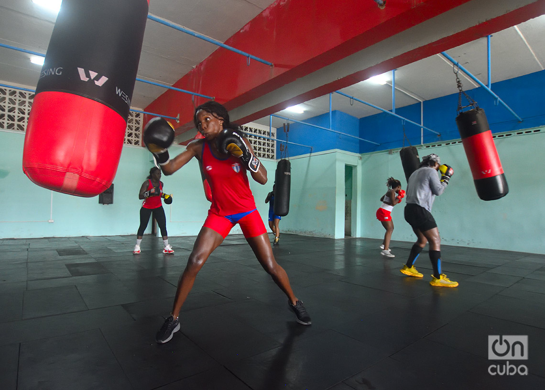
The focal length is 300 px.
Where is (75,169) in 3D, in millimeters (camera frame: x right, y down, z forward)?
(-889, -116, 1331)

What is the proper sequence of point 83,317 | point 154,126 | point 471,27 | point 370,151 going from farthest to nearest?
point 370,151, point 471,27, point 83,317, point 154,126

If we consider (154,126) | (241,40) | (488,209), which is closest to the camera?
(154,126)

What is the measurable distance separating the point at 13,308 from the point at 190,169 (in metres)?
7.26

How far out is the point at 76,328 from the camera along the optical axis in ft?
6.62

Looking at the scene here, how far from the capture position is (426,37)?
316 cm

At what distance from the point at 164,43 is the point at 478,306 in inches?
240

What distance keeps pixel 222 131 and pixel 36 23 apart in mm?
5323

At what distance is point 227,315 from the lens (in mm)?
2318

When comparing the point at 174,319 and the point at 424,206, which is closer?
the point at 174,319

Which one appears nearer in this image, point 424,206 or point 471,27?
point 471,27

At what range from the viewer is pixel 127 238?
8.08 metres

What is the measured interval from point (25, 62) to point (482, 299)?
8905 millimetres

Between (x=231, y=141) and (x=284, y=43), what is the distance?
2828 millimetres

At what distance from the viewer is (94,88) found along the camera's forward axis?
1.41 meters

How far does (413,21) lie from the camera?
2939 mm

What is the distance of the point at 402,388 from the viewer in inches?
54.0

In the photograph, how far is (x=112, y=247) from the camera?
6082 millimetres

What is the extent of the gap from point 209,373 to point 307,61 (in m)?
3.49

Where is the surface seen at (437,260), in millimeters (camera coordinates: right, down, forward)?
(1860, 740, 3336)

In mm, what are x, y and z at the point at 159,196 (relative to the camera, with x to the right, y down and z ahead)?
(-2099, 27, 5484)

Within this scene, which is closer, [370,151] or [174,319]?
[174,319]

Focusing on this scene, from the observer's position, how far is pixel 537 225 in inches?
255
